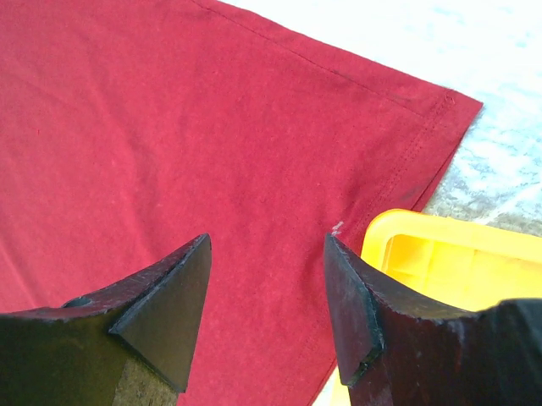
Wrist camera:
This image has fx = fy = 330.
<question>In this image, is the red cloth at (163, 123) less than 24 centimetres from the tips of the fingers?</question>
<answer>Yes</answer>
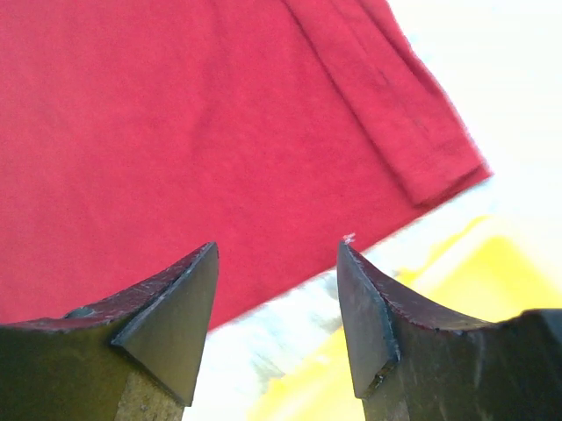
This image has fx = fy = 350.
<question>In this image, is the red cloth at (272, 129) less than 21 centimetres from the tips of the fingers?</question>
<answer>Yes</answer>
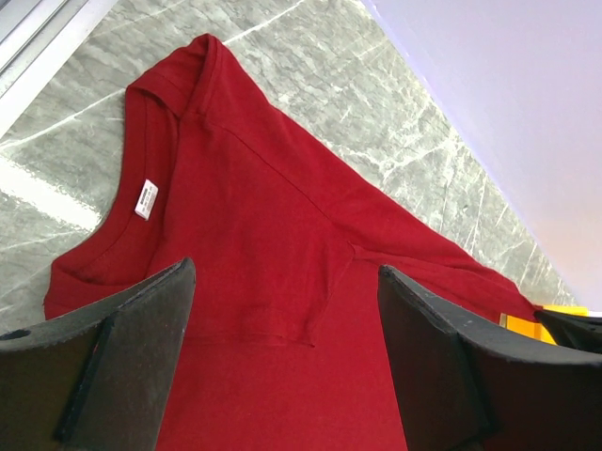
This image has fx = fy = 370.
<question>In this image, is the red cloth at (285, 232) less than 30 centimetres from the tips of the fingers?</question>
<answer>Yes</answer>
